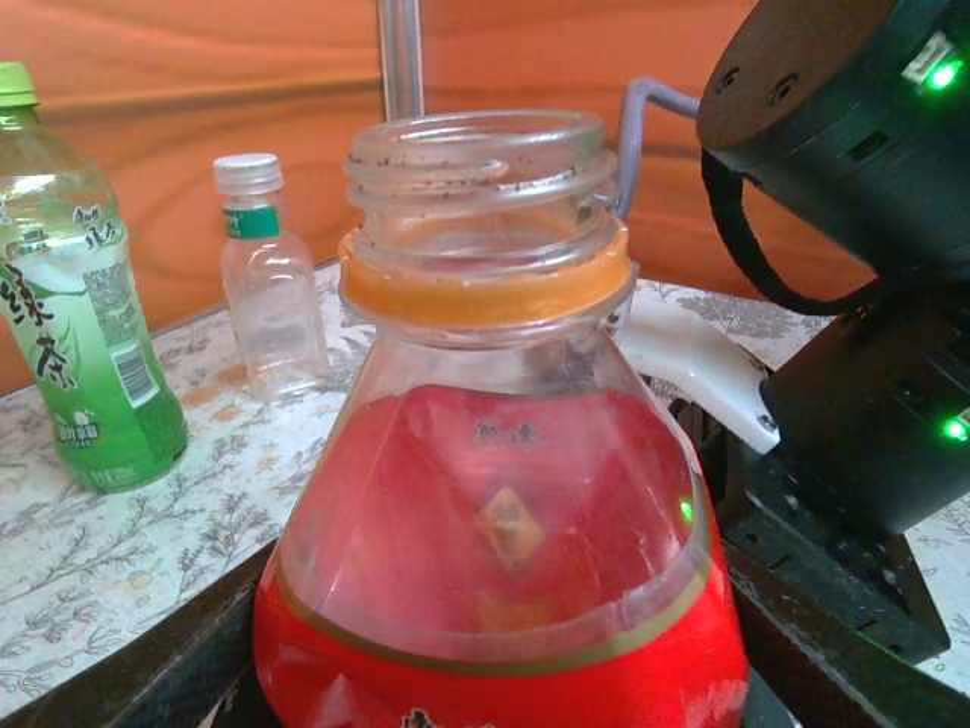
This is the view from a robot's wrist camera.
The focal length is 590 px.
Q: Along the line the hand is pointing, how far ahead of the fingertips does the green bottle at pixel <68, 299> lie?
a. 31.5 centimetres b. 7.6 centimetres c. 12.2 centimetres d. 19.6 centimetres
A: d.
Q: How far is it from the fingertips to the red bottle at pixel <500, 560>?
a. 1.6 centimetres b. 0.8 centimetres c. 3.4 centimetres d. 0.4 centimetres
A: c.
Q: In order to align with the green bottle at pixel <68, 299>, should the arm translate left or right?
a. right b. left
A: b.
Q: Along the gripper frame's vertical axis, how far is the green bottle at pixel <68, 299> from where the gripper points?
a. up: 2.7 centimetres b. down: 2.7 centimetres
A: b.
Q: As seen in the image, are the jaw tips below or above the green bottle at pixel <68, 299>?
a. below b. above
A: a.
